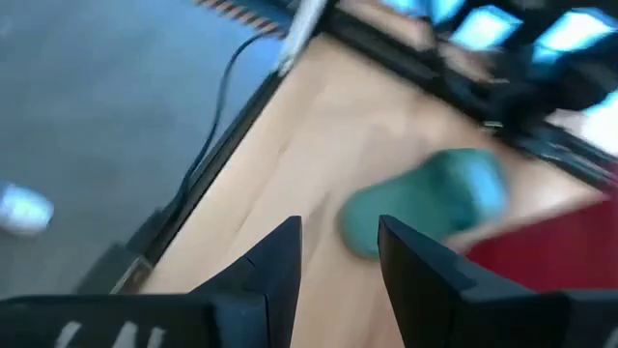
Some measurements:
the surface at [47, 62] camera range:
1251 mm
the surface at [359, 151] camera range:
424 mm
the surface at [116, 282] camera range:
235 mm
